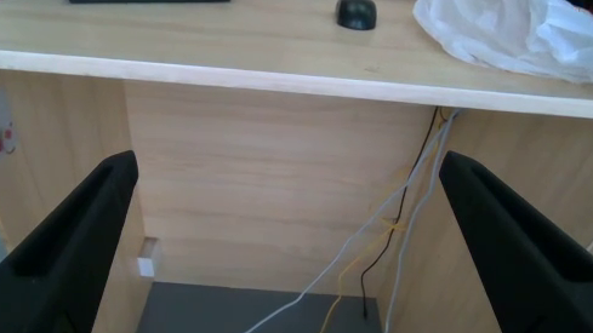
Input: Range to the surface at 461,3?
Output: 44.8 cm
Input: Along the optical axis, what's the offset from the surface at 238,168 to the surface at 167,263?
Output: 19.8 cm
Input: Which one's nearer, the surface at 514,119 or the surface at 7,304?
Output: the surface at 7,304
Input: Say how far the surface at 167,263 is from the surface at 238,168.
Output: 42.1 cm
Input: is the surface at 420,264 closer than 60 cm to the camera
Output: no
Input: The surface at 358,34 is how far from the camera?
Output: 48.8 cm
